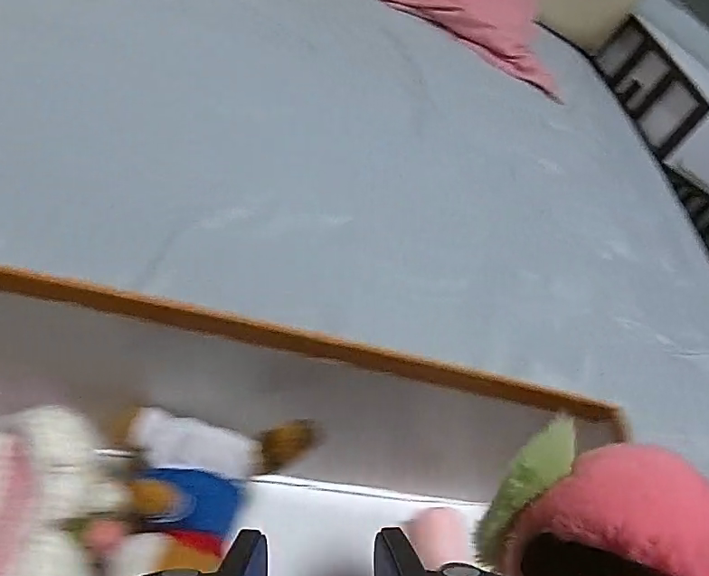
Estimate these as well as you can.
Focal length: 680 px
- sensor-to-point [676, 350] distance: 63 cm.
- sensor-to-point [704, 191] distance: 115 cm.
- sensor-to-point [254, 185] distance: 48 cm.
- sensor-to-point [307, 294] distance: 43 cm.
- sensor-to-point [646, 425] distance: 52 cm.
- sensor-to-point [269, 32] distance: 65 cm.
